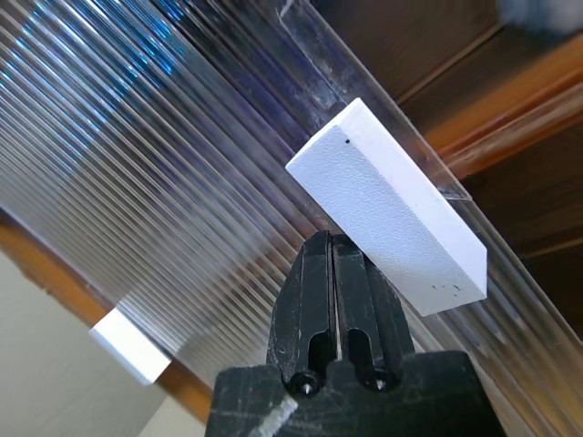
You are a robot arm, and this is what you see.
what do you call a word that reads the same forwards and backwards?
It's called a palindrome.
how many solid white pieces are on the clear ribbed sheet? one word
Two
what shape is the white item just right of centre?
It's a long rectangular block.
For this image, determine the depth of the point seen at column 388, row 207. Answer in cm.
8.4 cm
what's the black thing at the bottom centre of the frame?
a robot gripper
